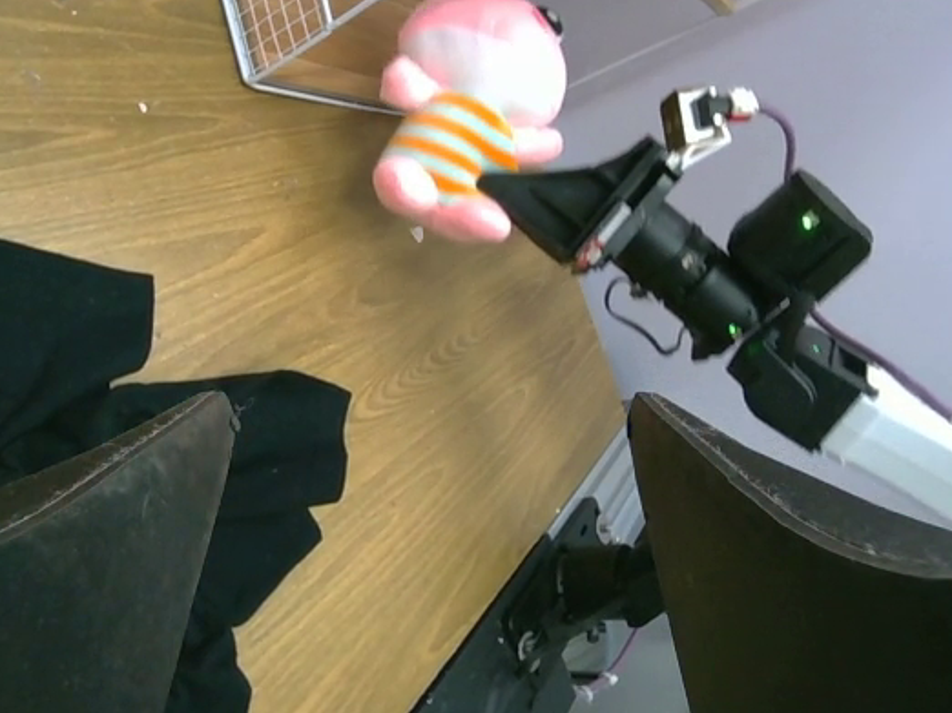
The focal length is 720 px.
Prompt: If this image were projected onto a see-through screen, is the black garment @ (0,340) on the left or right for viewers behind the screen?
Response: Right

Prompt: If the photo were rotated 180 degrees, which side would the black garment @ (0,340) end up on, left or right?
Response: Right

